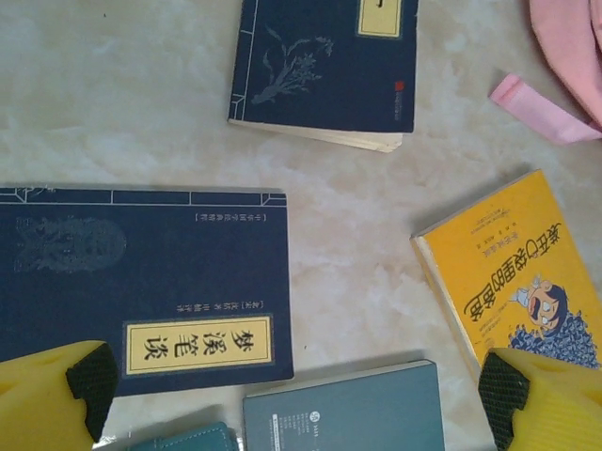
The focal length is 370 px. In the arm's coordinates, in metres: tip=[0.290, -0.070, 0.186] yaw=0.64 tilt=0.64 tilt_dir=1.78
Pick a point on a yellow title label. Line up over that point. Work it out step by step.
Yellow title label: pixel (205, 343)
Spot straight below the gripper: (225, 306)
Error right in the picture ≈ -0.013 m
Error up in the picture ≈ -0.024 m
Picture right, in the arm's axes = (cos(yaw), sin(yaw)) = (cos(0.64), sin(0.64)) = (0.802, 0.597)
Picture up, in the arm's axes = (-sin(yaw), cos(yaw)) = (-0.597, 0.802)
Move = error right × picture right + error up × picture up = -0.013 × (0.802, 0.597) + (-0.024) × (-0.597, 0.802) = (0.004, -0.027) m
Target = tip + move = (0.290, -0.070) + (0.004, -0.027) = (0.294, -0.097) m
Distance to move = √(0.004² + (-0.027)²) = 0.027 m
Lined up to begin with (within 0.02 m)? 0.027 ≥ 0.02, so no
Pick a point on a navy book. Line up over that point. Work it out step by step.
Navy book: pixel (172, 276)
Spot straight below the gripper: (225, 306)
Error right in the picture ≈ -0.034 m
Error up in the picture ≈ 0.019 m
Picture right, in the arm's axes = (cos(yaw), sin(yaw)) = (cos(0.64), sin(0.64)) = (0.802, 0.597)
Picture up, in the arm's axes = (-sin(yaw), cos(yaw)) = (-0.597, 0.802)
Move = error right × picture right + error up × picture up = -0.034 × (0.802, 0.597) + 0.019 × (-0.597, 0.802) = (-0.039, -0.005) m
Target = tip + move = (0.290, -0.070) + (-0.039, -0.005) = (0.251, -0.075) m
Distance to move = √((-0.039)² + (-0.005)²) = 0.039 m
Lined up to begin with (within 0.02 m)? 0.039 ≥ 0.02, so no
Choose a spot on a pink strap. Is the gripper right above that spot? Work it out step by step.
Pink strap: pixel (514, 96)
Spot straight below the gripper: (225, 306)
Error right in the picture ≈ 0.250 m
Error up in the picture ≈ 0.182 m
Picture right, in the arm's axes = (cos(yaw), sin(yaw)) = (cos(0.64), sin(0.64)) = (0.802, 0.597)
Picture up, in the arm's axes = (-sin(yaw), cos(yaw)) = (-0.597, 0.802)
Move = error right × picture right + error up × picture up = 0.250 × (0.802, 0.597) + 0.182 × (-0.597, 0.802) = (0.092, 0.295) m
Target = tip + move = (0.290, -0.070) + (0.092, 0.295) = (0.382, 0.225) m
Distance to move = √(0.092² + 0.295²) = 0.309 m
Lined up (within 0.02 m)? 0.309 ≥ 0.02, so no
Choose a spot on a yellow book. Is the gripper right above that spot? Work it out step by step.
Yellow book: pixel (504, 268)
Spot straight below the gripper: (225, 306)
Error right in the picture ≈ 0.224 m
Error up in the picture ≈ 0.028 m
Picture right, in the arm's axes = (cos(yaw), sin(yaw)) = (cos(0.64), sin(0.64)) = (0.802, 0.597)
Picture up, in the arm's axes = (-sin(yaw), cos(yaw)) = (-0.597, 0.802)
Move = error right × picture right + error up × picture up = 0.224 × (0.802, 0.597) + 0.028 × (-0.597, 0.802) = (0.163, 0.156) m
Target = tip + move = (0.290, -0.070) + (0.163, 0.156) = (0.453, 0.086) m
Distance to move = √(0.163² + 0.156²) = 0.226 m
Lined up (within 0.02 m)? 0.226 ≥ 0.02, so no
